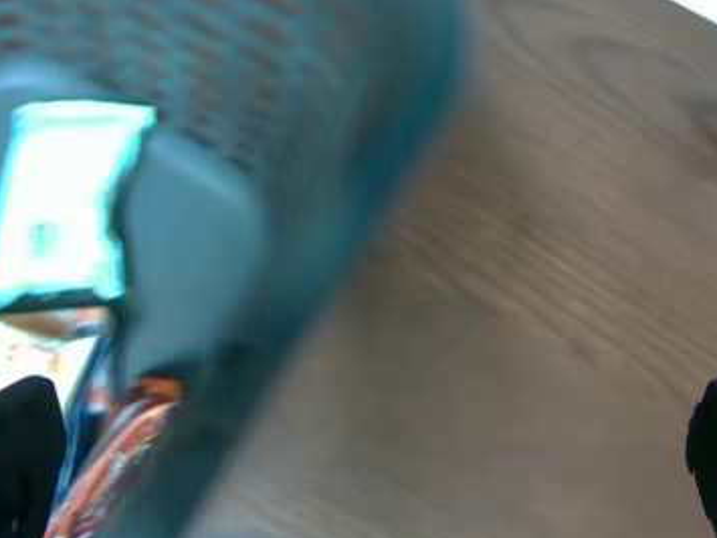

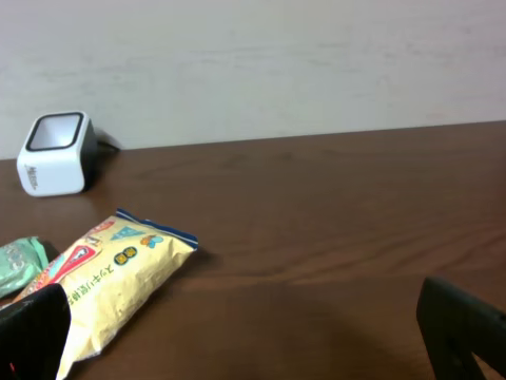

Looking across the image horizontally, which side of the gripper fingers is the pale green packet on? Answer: Left.
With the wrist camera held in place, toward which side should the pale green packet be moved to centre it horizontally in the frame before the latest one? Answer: Right.
